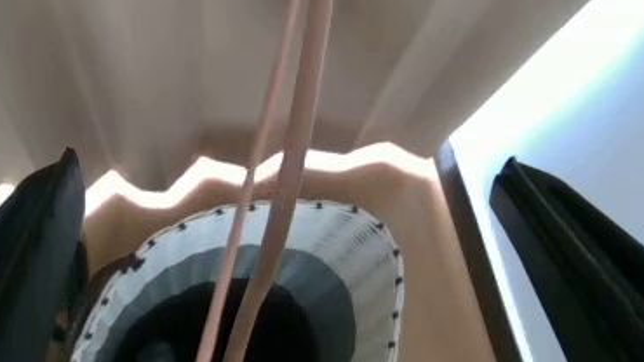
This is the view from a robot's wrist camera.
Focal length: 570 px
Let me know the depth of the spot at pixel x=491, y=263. The depth is 43.3 inches.
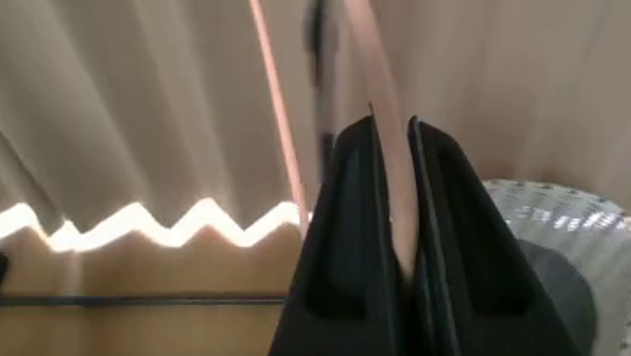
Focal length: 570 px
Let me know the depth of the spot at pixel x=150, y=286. The depth is 46.5 inches.
